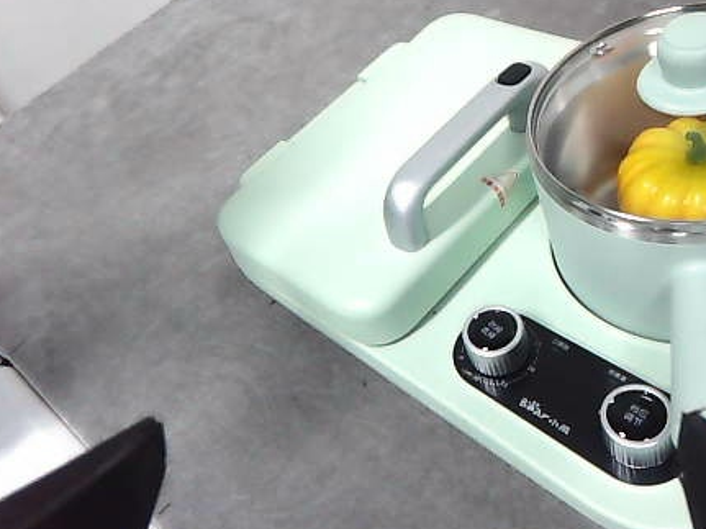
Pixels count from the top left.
**Question:** If I'm looking through this camera, how far away is the small mint knob near (698,59)? In inches, please. Digits only.
**Answer:** 12.0

**Question:** Judging from the image, how far is the spot at (534,333) from the small mint knob near (698,59)? In inches, please. Digits only.
**Answer:** 6.3

**Question:** Estimate the camera's range to the pumpkin near (698,169). In inches, please. Digits only.
**Answer:** 14.3

**Question:** Depth to the lid near (705,102), please. In inches, please. Digits only.
**Answer:** 12.3

